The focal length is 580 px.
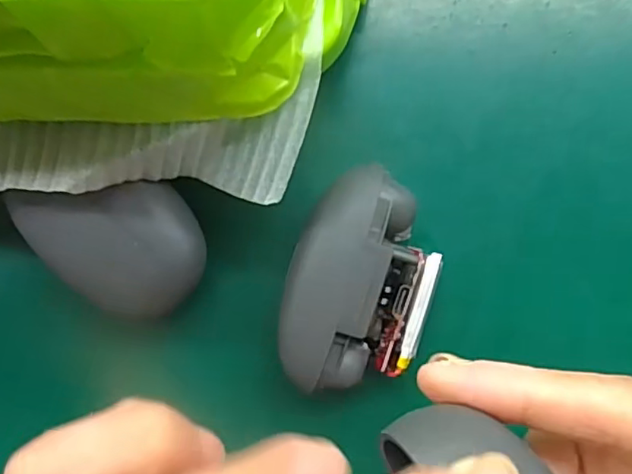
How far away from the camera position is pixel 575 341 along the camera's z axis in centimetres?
17.5

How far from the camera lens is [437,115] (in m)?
0.18

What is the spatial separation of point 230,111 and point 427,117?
64mm

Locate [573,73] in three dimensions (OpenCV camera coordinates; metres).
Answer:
(0.075, -0.048, 0.178)

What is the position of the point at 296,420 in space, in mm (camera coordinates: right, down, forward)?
(-7, 59, 183)

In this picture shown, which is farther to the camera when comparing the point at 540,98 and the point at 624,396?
the point at 540,98

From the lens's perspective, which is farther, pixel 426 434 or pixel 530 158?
pixel 530 158

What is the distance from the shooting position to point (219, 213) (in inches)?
7.04

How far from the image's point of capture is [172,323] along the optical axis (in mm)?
177

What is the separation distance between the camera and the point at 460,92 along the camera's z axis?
0.592 ft

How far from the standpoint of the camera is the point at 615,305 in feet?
0.57

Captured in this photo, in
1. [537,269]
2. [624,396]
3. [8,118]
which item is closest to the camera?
[624,396]

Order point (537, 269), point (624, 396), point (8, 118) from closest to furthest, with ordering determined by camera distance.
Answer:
1. point (624, 396)
2. point (8, 118)
3. point (537, 269)

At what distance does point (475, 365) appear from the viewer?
0.446ft

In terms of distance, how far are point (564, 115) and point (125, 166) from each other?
128 mm

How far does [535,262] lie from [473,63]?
63 millimetres

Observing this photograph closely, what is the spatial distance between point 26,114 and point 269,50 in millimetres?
70

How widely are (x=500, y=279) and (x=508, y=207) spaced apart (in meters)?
0.02

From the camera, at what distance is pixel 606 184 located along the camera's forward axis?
177 mm

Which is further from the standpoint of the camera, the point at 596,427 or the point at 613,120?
the point at 613,120

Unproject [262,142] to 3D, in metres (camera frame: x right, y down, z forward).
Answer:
(-0.015, -0.026, 0.160)

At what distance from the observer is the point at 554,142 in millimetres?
179

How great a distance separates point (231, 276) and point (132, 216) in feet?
0.12
